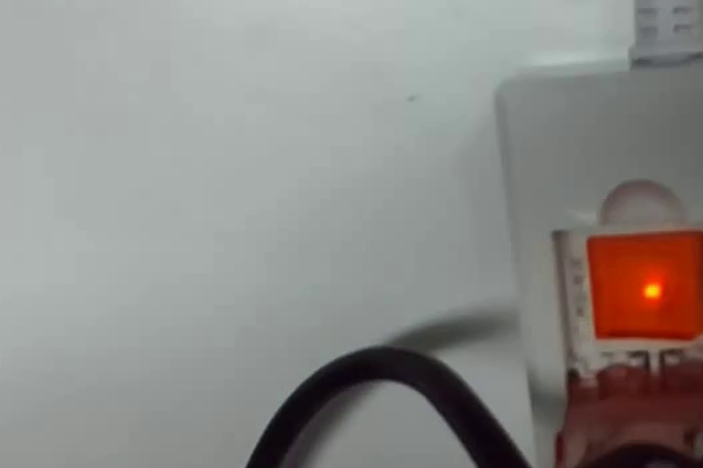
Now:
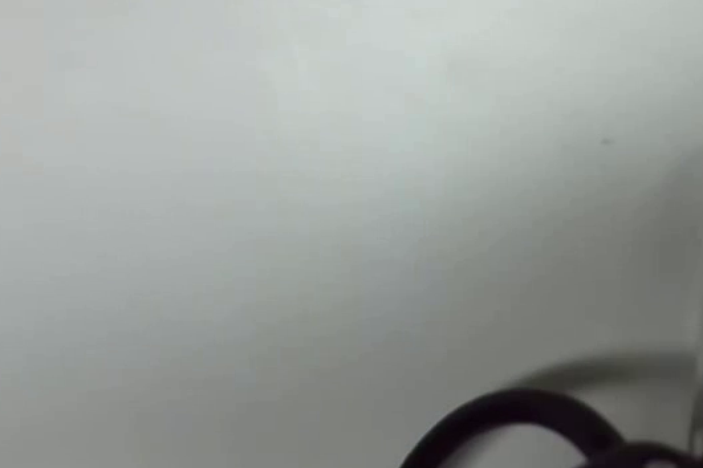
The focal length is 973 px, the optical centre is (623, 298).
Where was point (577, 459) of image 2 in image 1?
[433, 413]
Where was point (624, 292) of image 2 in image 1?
[448, 244]
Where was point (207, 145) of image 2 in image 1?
[27, 129]
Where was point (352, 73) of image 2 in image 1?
[158, 48]
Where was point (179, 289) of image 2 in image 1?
[20, 274]
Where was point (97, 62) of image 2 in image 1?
out of view
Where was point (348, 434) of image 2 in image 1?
[202, 402]
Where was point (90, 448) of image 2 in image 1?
out of view
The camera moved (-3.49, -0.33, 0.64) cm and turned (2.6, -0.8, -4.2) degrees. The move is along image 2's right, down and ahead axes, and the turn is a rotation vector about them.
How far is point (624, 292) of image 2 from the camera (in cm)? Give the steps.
Match in image 1: (448, 244)
Lens distortion: small
Without the rotation = (448, 244) rotated by (-2.6, 0.8, 4.2) degrees = (465, 276)
Shift in x = 465 - 624 = -159 px
Pixels from centre = 465 - 623 = -158 px
Depth = (focal length * move right - pixels from centre * move ahead) / shift = (973 * (-3.49) - (-158) * 0.64) / (-159) = (-3395.77 - (-101.12)) / (-159) = -3294.65 / (-159) = 20.7 cm
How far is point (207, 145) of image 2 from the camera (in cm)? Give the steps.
Match in image 1: (27, 129)
Lens distortion: small
Without the rotation = (27, 129) rotated by (-2.6, 0.8, 4.2) degrees = (62, 133)
Shift in x = 62 - 207 = -145 px
Pixels from centre = 62 - 623 = -561 px
Depth = (focal length * move right - pixels from centre * move ahead) / shift = (973 * (-3.49) - (-561) * 0.64) / (-145) = (-3395.77 - (-359.04)) / (-145) = -3036.73 / (-145) = 20.9 cm
